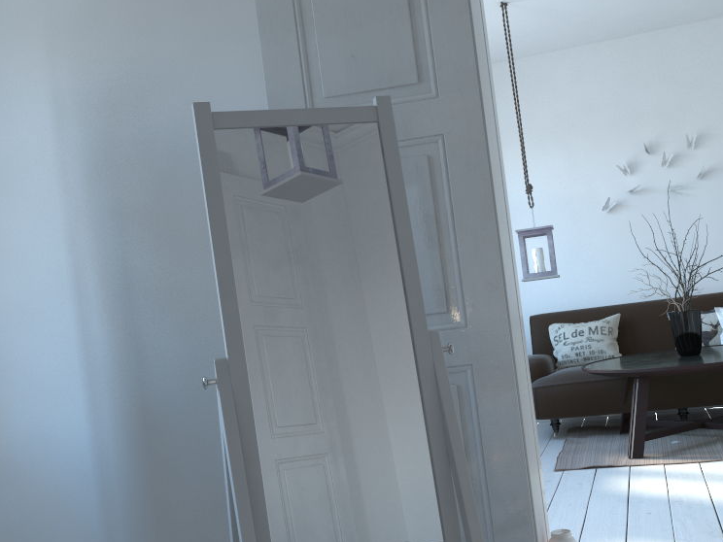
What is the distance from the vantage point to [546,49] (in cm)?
655

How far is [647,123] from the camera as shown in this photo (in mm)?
6389

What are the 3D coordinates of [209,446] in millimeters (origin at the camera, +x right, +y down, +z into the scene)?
(-537, 620, 3034)

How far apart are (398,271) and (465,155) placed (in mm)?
709

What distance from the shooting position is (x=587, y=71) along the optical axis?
6.53 meters

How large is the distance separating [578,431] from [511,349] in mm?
3290

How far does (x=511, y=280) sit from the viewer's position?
9.34 ft

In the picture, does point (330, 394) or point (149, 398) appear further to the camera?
point (149, 398)

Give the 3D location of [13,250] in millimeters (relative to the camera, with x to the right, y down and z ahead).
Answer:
(-1313, -77, 3298)

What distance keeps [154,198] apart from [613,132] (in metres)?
4.33

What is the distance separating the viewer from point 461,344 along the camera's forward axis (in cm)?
265

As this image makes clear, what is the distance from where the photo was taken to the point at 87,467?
10.4 ft

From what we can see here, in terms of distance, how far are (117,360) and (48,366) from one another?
0.30m

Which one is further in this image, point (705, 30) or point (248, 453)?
point (705, 30)

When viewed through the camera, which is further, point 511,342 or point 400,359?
point 511,342

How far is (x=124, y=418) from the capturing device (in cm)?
314

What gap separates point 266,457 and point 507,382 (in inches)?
37.9

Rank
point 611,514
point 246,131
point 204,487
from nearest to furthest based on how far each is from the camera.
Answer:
point 246,131
point 204,487
point 611,514

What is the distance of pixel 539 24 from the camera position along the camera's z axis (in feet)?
19.6

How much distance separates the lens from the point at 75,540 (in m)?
3.20

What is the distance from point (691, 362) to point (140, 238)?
120 inches

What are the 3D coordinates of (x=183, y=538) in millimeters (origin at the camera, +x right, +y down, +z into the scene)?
(-638, 958, 3061)

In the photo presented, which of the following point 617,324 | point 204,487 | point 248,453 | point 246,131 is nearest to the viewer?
point 248,453
